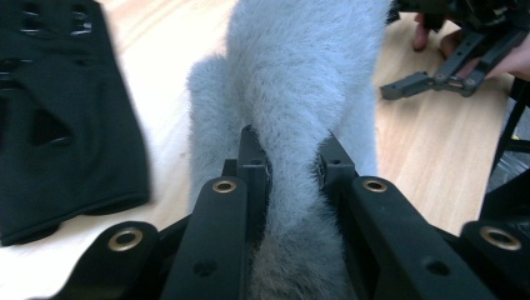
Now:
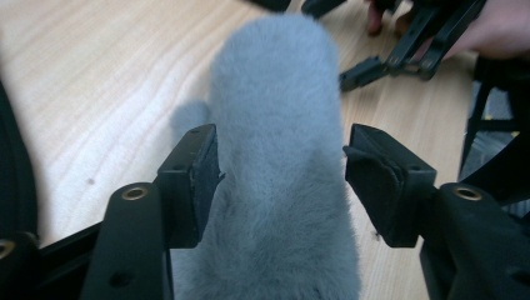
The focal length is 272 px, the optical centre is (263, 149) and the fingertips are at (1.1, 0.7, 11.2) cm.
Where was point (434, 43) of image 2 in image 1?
[480, 64]
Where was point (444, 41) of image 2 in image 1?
[489, 64]
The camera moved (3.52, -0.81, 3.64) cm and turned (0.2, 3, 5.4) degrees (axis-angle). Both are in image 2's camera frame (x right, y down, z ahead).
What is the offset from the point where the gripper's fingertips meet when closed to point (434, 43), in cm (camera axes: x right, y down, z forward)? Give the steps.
In image 1: (480, 64)
Lens distortion: small
Without the rotation = (480, 64) rotated by (-0.2, -3, -5.4) degrees = (449, 50)
Shift in x = 449 - 434 = 15 px
Pixels from centre = 449 - 263 = 186 px
Depth = (focal length * move right - pixels from centre * move ahead) / shift = (272 * 3.52 - 186 * 3.64) / 15 = (957.44 - 677.04) / 15 = 280.4 / 15 = 18.7 cm
Right of the camera ~ 11.9 cm
Down from the camera ~ -7.4 cm
Offset = (right, down, depth) - fingertips = (11.9, -7.4, 18.7) - (1.1, 0.7, 11.2) = (10.8, -8.1, 7.5) cm
Between the fingers? no
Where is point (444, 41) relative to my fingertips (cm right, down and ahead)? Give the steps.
In image 1: (489, 64)
Lens distortion: small, but the shift is too small to rely on once the turn is undone
Depth by eye ~ 18.9 cm
Right of the camera ~ 12.7 cm
Down from the camera ~ -7.6 cm
Offset = (right, down, depth) - fingertips = (12.7, -7.6, 18.9) - (1.1, 0.7, 11.2) = (11.6, -8.3, 7.7) cm
Between the fingers? no
